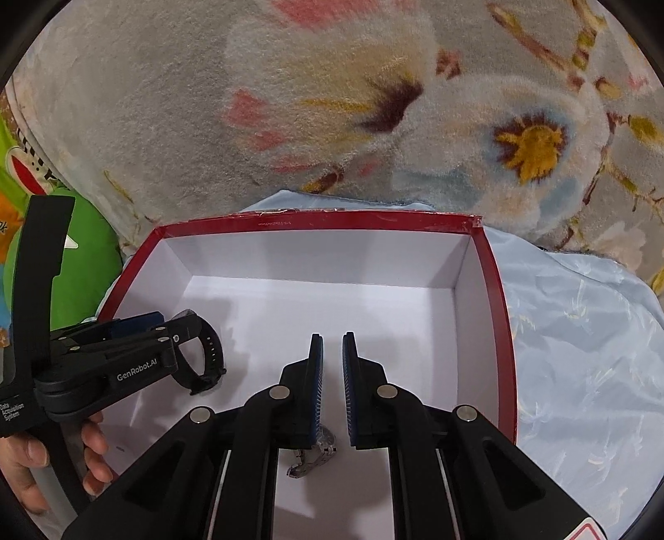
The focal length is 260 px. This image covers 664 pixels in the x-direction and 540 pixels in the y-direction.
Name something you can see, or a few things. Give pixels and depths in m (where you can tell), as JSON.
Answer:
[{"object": "silver metal watch", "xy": [313, 455], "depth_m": 0.155}, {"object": "green plush toy", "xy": [87, 266]}]

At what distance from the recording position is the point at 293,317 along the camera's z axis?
24.0 centimetres

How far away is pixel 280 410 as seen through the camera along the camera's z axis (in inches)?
2.88

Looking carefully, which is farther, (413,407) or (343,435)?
(343,435)

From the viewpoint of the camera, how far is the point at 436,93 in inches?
5.33

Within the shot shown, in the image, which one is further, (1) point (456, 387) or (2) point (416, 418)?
(1) point (456, 387)

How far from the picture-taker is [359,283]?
24.8 cm

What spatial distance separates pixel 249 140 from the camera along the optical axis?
197 millimetres

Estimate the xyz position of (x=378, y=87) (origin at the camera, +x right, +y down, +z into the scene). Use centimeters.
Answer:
(3.2, -13.4, 14.1)

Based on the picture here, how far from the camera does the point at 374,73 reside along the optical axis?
13.2 cm

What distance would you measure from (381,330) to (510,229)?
170 mm

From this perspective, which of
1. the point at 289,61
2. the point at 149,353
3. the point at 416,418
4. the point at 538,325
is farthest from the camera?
the point at 538,325

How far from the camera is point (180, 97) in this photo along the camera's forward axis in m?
0.154

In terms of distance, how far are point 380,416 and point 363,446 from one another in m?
0.011

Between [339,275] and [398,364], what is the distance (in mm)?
99

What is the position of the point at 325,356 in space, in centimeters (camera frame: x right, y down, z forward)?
(-0.7, 6.5, 21.2)

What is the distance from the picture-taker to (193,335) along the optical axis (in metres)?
0.175

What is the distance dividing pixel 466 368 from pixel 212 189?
0.995 feet
